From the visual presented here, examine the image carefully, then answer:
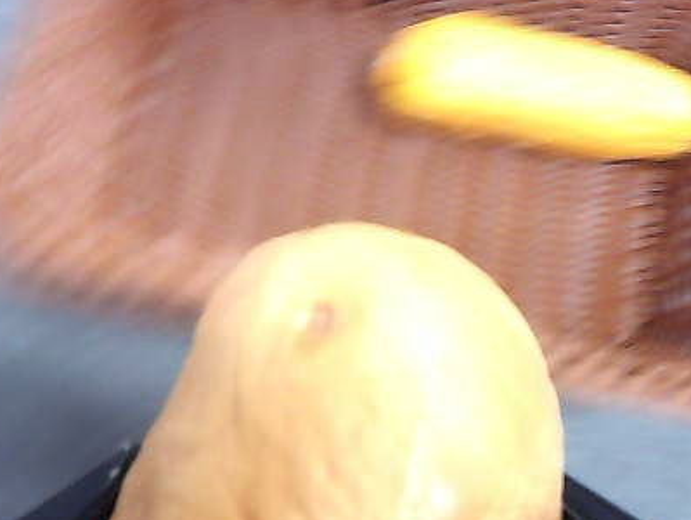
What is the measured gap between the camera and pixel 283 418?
0.268 ft

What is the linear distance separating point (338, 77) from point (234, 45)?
0.170ft

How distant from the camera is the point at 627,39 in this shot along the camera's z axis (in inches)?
15.31

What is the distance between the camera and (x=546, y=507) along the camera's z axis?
9.2 cm

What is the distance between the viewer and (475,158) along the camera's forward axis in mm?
391

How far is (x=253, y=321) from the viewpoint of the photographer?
90 millimetres

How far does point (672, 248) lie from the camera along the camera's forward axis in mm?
371

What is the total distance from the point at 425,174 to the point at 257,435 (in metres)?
0.311

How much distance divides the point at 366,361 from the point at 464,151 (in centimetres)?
31.9

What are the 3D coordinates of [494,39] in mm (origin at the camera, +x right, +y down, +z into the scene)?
(67, -99, 365)

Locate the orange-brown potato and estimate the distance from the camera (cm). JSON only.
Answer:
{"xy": [335, 500], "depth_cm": 7.7}

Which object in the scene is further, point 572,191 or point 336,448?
point 572,191

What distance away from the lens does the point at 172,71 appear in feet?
1.224

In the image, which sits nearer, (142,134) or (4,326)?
(142,134)

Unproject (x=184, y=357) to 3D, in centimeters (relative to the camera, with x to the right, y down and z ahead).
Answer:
(-8.2, 5.0, 39.4)

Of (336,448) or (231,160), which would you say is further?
(231,160)

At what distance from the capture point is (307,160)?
374mm

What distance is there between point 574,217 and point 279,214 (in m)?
0.141
